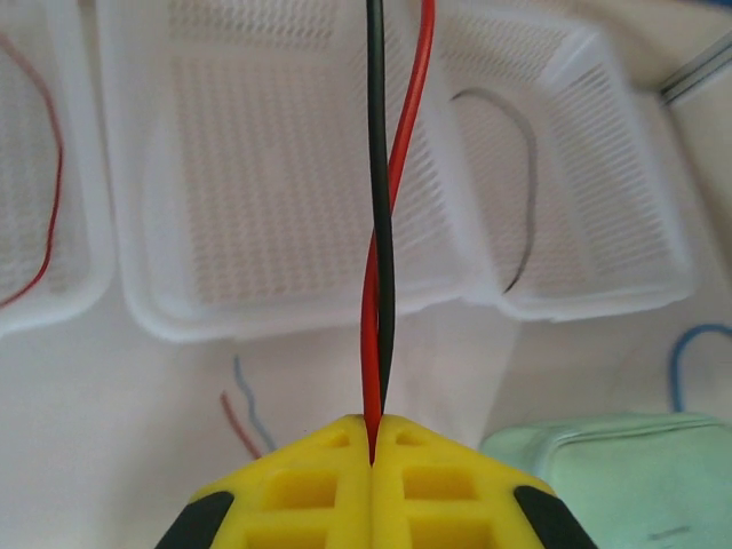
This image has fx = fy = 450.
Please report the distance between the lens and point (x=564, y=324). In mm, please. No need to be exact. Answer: 520 millimetres
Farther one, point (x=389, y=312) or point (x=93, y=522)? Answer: point (x=93, y=522)
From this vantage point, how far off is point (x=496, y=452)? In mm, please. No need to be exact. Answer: 409 millimetres
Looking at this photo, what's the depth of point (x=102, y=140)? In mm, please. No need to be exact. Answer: 300 millimetres
